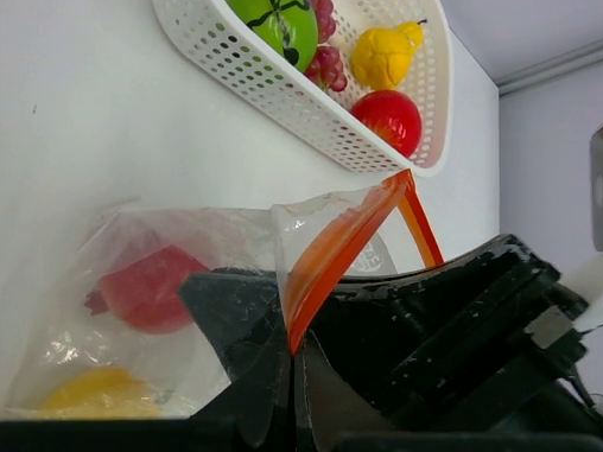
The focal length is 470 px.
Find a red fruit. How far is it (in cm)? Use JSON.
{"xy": [387, 112], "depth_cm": 46.2}
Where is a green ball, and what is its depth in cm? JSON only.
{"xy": [281, 20], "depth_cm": 34.4}
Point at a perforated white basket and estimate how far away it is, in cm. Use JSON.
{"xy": [201, 25], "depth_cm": 32.5}
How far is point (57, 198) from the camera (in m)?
0.30
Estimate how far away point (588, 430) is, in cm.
14.1
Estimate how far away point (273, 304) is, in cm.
16.2
